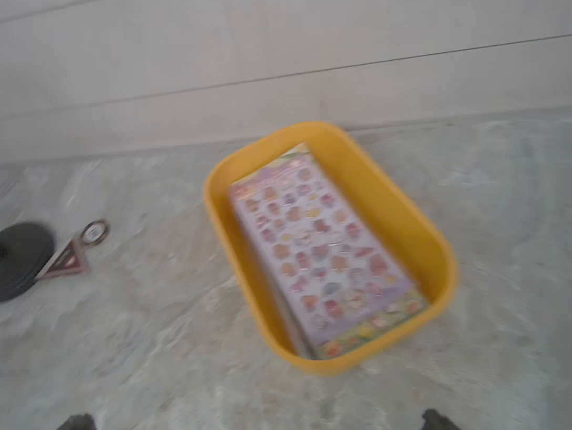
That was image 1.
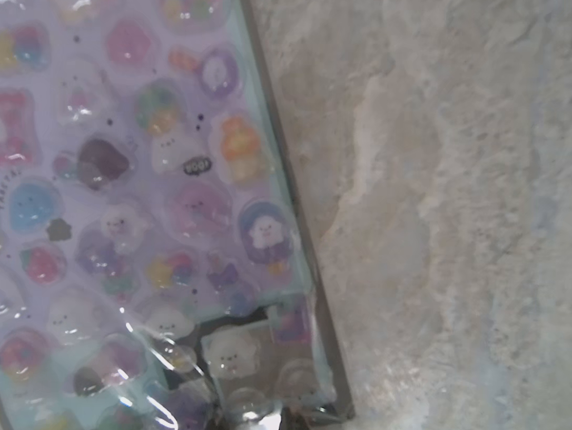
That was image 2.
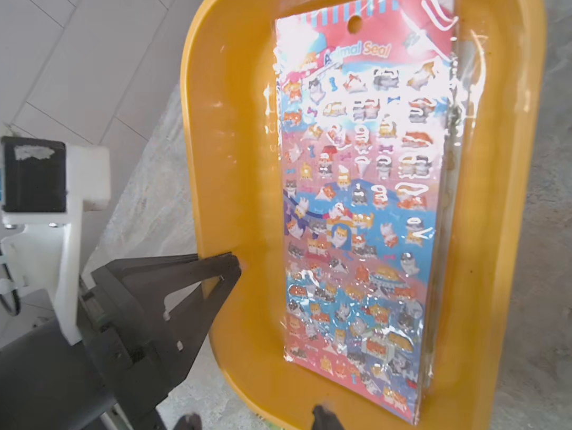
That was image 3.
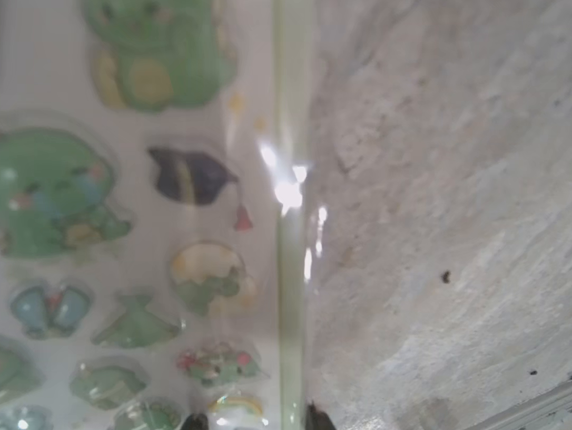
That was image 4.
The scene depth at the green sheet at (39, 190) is 4.8 cm.
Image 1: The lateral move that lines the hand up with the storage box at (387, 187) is 12.3 cm to the right.
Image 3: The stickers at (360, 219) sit 13.3 cm from the gripper's fingertips.
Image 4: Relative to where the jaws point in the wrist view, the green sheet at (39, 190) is 7.0 cm up.
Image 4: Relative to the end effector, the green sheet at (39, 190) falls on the left.
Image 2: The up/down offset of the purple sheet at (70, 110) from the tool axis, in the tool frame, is 7.3 cm up.
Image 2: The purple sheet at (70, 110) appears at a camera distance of 8.5 cm.
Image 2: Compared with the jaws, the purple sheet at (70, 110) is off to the left.
